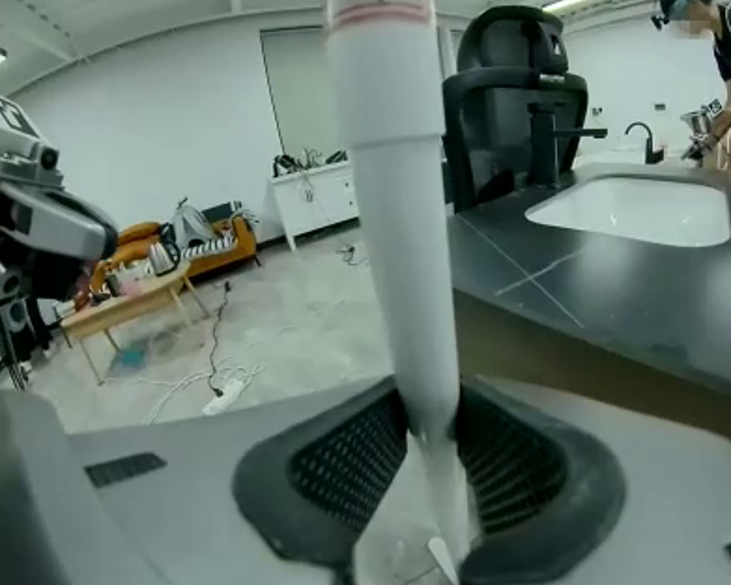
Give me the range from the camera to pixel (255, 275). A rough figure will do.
Pixel (255, 275) sits about 9ft away.
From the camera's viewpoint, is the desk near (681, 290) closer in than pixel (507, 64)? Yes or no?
yes
